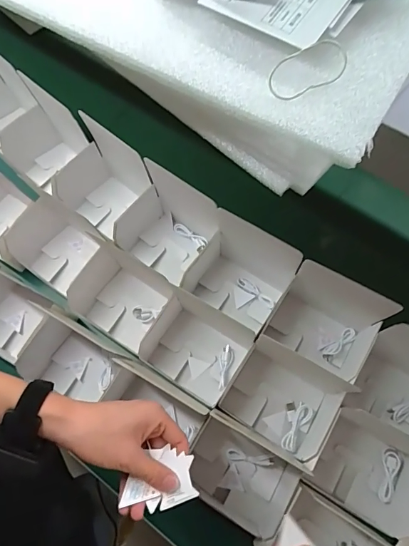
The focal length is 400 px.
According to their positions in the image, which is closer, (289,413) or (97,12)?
(97,12)

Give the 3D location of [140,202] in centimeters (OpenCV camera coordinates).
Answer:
(-11.1, -12.0, 68.7)

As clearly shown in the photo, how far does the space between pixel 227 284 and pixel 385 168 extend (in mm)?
446

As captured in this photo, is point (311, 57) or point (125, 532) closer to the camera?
point (311, 57)

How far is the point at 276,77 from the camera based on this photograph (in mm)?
236

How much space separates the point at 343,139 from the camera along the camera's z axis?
0.743 feet

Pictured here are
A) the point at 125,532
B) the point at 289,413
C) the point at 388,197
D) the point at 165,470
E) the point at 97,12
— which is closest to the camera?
the point at 165,470

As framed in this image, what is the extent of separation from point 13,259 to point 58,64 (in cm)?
58.5

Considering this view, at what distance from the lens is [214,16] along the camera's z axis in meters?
0.254

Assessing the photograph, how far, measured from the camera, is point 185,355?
691 millimetres

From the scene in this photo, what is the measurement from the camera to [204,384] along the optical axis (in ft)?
2.216

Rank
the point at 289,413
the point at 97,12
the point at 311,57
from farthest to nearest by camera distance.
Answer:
the point at 289,413
the point at 97,12
the point at 311,57

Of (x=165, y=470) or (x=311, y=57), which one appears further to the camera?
(x=165, y=470)

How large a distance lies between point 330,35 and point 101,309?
596mm

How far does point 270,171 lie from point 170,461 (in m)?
0.321

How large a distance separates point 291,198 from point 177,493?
0.745m

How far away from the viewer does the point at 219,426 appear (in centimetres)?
65.3

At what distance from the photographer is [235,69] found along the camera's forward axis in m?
0.245

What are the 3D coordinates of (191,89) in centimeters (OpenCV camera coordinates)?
(-0.8, -11.2, 24.5)

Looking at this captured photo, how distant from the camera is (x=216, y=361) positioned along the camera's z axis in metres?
0.690

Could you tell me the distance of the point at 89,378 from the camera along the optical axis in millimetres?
680

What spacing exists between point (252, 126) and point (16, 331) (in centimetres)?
63.5

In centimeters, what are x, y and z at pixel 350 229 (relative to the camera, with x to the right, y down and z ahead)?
(27.6, -8.1, 75.4)
